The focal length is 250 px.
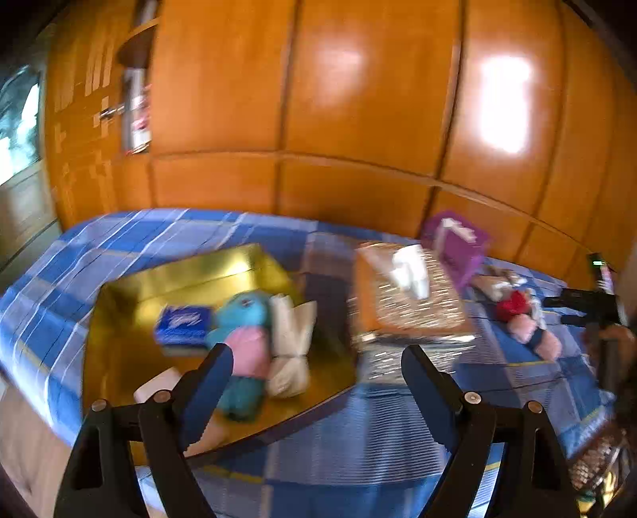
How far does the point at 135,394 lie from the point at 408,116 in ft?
2.200

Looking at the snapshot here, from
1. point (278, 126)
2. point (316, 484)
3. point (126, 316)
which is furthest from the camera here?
point (278, 126)

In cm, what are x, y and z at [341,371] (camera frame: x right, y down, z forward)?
(2.5, 9.3, 23.3)

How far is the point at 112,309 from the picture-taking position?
28.4 cm

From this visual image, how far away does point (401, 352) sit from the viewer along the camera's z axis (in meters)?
0.209

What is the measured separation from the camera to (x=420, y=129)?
0.445 metres

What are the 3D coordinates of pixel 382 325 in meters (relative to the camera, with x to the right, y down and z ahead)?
(0.058, 0.042, 0.209)

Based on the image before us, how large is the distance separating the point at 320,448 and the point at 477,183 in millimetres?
655

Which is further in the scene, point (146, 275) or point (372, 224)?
point (372, 224)

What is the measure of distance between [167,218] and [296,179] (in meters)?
0.354

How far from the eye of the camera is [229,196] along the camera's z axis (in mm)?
583

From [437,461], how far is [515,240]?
70.3 cm

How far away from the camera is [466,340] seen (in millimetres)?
200

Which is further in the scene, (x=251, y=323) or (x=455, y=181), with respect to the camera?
(x=455, y=181)

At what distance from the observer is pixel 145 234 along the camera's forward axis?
478mm

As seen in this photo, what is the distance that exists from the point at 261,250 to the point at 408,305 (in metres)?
0.236

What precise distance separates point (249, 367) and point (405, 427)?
18.0 cm

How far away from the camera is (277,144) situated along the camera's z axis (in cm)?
50.0

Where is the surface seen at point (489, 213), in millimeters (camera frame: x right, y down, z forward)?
(481, -179, 538)

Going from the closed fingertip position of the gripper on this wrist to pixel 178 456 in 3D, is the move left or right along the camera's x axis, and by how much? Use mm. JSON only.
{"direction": "left", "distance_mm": 36}

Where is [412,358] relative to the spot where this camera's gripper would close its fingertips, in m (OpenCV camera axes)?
(0.043, 0.001, -0.032)

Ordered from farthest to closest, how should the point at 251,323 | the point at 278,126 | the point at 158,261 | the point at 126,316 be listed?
the point at 278,126 > the point at 158,261 > the point at 126,316 > the point at 251,323

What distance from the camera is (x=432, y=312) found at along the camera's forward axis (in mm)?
218

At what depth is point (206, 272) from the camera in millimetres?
367

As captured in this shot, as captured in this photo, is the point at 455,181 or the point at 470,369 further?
the point at 455,181

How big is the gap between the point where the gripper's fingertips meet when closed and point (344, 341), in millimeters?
189

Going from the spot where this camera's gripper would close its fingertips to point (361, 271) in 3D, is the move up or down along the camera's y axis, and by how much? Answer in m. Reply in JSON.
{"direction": "up", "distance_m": 0.043}
